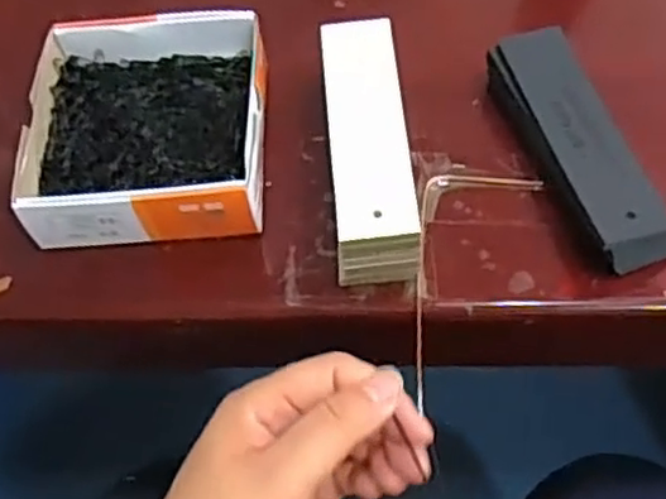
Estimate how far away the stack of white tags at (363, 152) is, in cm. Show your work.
Endpoints: (360, 21), (382, 284)
Real size ≈ 11.6 cm
Size in pixels = sqrt((382 - 360)^2 + (284 - 21)^2) = 264 px
Focal length ≈ 830 px
Distance = focal length * real size / size in pixels = 830 * 11.6 / 264 = 36.5 cm
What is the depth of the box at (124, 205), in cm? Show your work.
Endpoints: (20, 129), (264, 129)
Real size ≈ 11.0 cm
Size in pixels = 264 - 20 = 244 px
Distance = focal length * real size / size in pixels = 830 * 11.0 / 244 = 37.4 cm
